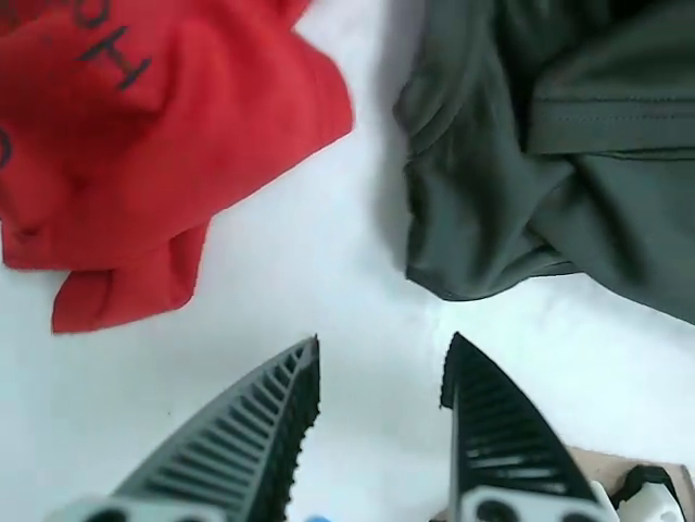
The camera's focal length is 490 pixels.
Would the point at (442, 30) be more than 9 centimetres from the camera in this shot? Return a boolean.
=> true
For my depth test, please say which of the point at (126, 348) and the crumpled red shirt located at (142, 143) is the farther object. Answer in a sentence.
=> Depth comparison of the point at (126, 348) and the crumpled red shirt located at (142, 143): the farther is the point at (126, 348).
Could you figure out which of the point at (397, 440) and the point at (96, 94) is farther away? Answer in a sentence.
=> Of the pair the point at (397, 440) and the point at (96, 94), the one farther out is the point at (397, 440).
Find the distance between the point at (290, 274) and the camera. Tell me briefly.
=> The point at (290, 274) is at a depth of 22.2 centimetres.
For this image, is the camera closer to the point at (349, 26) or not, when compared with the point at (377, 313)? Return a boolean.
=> true
